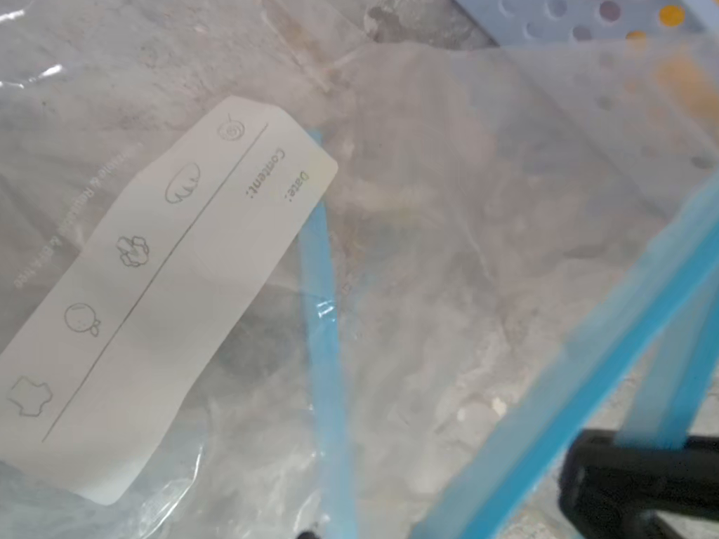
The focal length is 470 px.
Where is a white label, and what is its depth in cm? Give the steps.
Pixel: (74, 404)
Edges: (84, 246), (217, 348)
Size in the image = √((217 − 84)² + (348 − 246)²) = 168 px
Actual size ≈ 5.6 cm
Distance from the camera = focal length × actual size ÷ size in the image = 470 × 5.6 ÷ 168 = 15.7 cm
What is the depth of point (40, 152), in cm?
16.5
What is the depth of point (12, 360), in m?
0.15
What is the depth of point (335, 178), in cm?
19.4
